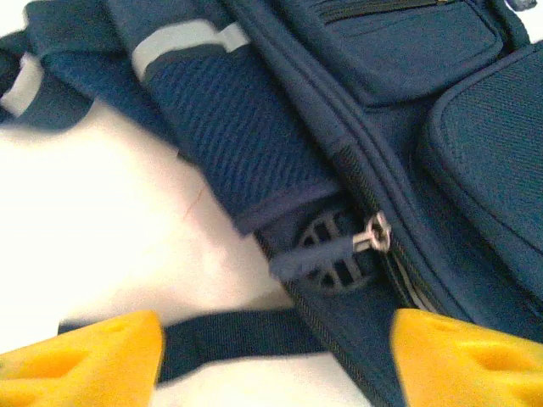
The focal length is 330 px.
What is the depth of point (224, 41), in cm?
13.5
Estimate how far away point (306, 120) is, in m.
0.131
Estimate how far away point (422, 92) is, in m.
0.149
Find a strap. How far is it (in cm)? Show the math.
Position in the image: (229, 339)
Edge pixels: (232, 312), (241, 357)
Size in pixels = √((241 - 232)² + (357 - 312)²) = 46 px
Actual size ≈ 2.2 cm
Distance = focal length · actual size / size in pixels = 330 · 2.2 / 46 = 15.8 cm
